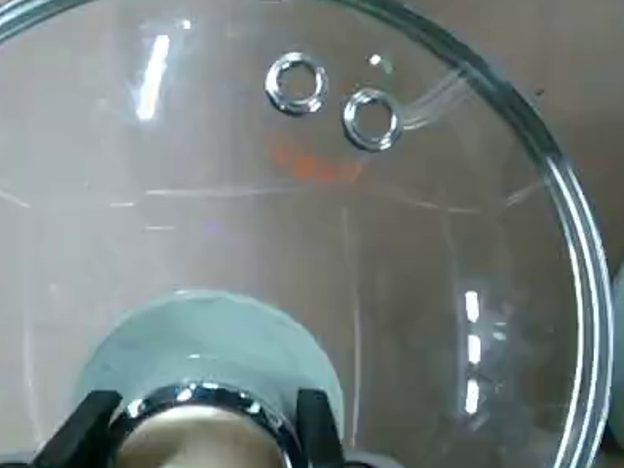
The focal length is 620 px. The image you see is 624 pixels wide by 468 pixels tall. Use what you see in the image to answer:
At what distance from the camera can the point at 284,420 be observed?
0.126 m

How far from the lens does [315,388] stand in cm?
15.3

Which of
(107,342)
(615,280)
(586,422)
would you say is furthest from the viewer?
(615,280)

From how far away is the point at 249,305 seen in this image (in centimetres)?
15.1

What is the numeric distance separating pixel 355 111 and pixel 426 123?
0.025 m

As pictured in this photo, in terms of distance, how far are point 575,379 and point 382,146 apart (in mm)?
97

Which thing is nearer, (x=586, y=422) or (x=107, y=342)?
(x=107, y=342)

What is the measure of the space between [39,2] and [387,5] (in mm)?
98

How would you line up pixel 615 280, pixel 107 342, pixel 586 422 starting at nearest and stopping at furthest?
pixel 107 342 → pixel 586 422 → pixel 615 280

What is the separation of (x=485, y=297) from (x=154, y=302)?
0.391 feet

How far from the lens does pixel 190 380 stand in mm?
125

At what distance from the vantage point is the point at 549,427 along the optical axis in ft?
0.632

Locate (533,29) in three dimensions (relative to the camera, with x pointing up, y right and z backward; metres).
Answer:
(0.130, 0.139, -0.406)

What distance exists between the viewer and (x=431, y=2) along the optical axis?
1.292ft

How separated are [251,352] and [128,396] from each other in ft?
0.097

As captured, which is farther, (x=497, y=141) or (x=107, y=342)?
(x=497, y=141)

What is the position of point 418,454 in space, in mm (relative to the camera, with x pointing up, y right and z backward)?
(-75, 36, -218)

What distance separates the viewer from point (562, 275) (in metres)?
0.196

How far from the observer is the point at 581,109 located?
424 mm

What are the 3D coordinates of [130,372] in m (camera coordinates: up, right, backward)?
(-0.032, -0.041, -0.138)

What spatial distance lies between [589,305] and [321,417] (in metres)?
0.095

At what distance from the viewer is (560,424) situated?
0.626 ft
